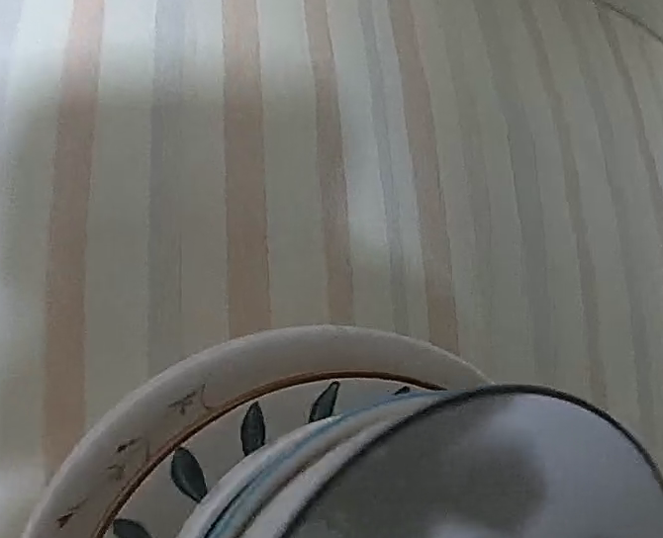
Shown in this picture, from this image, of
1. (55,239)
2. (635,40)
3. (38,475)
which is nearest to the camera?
(38,475)

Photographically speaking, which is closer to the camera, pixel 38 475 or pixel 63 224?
pixel 38 475

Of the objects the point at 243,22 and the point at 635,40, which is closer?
the point at 243,22

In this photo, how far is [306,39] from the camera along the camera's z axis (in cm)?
25.3

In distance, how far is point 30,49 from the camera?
200 mm

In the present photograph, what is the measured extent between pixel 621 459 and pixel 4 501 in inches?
6.56

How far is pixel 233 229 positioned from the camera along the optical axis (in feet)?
0.691

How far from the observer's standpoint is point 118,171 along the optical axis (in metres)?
0.200

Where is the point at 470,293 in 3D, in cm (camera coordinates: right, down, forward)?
(5.7, 0.8, 24.7)

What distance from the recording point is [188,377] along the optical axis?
147 millimetres

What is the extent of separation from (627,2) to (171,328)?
409 millimetres

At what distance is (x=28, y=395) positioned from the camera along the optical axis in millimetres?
165

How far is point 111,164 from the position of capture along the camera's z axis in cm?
19.9

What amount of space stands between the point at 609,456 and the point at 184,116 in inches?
7.05

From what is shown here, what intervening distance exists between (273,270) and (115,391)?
69mm

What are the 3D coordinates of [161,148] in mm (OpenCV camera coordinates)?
(-58, -45, 209)

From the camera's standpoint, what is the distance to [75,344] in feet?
0.578

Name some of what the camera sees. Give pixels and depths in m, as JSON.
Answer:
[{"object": "larger white plate", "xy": [89, 488], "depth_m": 0.130}, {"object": "striped tablecloth", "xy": [148, 122], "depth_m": 0.210}]
